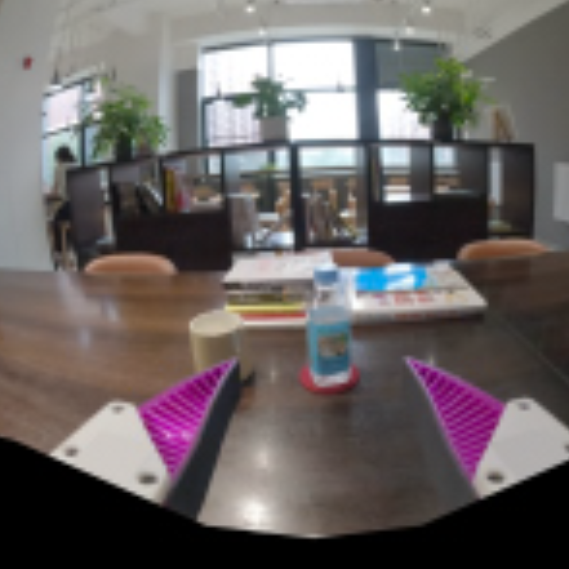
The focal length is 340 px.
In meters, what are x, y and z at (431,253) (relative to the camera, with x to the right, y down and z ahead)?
(0.834, -0.159, 1.797)

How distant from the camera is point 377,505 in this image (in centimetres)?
26.4

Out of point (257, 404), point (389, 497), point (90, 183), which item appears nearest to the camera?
point (389, 497)

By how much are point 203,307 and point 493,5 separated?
235.31 inches

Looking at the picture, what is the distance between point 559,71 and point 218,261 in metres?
4.302

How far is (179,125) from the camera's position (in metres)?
5.992

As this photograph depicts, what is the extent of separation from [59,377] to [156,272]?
2.139 feet

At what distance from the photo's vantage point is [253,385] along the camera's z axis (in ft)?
1.593

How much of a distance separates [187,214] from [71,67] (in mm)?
6429

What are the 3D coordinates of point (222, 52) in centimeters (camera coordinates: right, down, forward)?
(-136.0, -454.6, 553.1)

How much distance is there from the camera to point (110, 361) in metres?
0.545

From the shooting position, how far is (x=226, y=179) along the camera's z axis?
1.772 meters

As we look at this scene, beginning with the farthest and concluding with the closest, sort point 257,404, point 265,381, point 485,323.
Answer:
1. point 485,323
2. point 265,381
3. point 257,404

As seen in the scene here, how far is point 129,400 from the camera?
0.443m

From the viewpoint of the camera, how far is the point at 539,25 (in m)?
2.316

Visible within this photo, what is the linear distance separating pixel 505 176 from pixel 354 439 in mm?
2353

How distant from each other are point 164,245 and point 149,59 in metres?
5.158

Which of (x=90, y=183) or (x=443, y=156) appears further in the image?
(x=443, y=156)

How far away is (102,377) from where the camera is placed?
495mm

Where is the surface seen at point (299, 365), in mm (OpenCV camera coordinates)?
(23, 130, 528)

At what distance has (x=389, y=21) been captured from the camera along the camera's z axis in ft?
14.806

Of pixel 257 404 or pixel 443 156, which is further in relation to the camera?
pixel 443 156

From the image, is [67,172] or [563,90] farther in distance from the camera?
[563,90]
